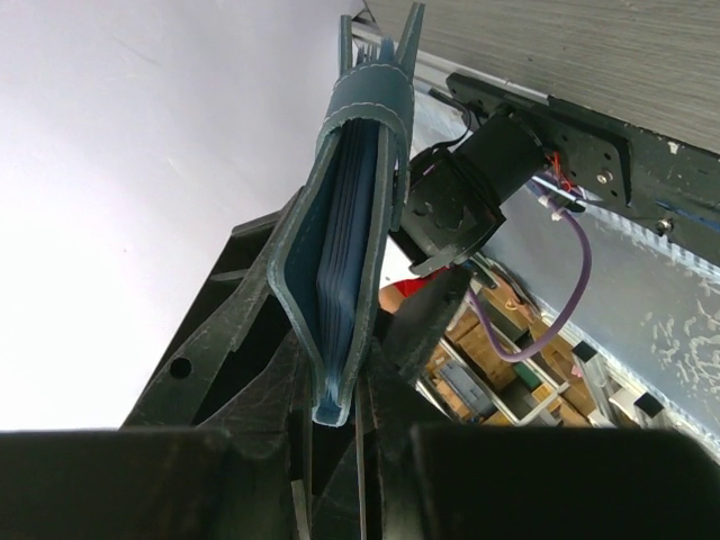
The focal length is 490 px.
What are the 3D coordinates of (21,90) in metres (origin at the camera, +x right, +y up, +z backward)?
(-0.335, 0.178, -0.471)

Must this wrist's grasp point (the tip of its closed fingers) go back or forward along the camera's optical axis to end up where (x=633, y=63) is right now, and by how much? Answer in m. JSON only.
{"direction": "forward", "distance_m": 0.132}

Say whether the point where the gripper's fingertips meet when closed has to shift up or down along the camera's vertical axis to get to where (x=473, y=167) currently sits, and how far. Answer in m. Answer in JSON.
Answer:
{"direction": "up", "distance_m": 0.102}

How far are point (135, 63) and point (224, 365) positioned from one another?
0.461 m

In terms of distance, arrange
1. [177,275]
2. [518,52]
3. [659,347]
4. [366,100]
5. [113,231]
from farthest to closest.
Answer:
[177,275], [113,231], [659,347], [518,52], [366,100]

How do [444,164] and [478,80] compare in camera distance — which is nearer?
[444,164]

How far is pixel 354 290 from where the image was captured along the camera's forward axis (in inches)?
4.06

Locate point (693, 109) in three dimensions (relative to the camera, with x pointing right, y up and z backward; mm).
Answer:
(183, 88, -270)

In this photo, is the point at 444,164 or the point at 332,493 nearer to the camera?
the point at 332,493

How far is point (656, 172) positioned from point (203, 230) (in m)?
0.522

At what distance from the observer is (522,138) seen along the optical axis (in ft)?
1.294

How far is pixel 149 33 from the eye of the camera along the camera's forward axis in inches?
19.64

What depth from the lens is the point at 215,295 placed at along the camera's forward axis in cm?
19.9

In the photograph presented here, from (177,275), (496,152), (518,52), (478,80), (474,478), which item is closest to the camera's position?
(474,478)

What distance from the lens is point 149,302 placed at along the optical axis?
670mm

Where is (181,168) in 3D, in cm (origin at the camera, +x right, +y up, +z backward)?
(-21.9, 12.5, -59.2)

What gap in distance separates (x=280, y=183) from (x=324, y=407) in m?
0.592

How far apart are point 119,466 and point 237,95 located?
0.605 metres

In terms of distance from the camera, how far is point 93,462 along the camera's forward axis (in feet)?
0.104

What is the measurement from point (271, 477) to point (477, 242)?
1.133ft

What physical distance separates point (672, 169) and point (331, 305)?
307 millimetres

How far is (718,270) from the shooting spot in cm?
34.8

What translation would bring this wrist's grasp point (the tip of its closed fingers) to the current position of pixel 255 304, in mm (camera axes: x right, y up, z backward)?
(-28, 8, -12)

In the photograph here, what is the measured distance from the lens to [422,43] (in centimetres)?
48.9

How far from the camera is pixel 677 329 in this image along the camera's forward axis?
1.535ft

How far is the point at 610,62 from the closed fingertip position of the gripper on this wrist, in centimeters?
25.7
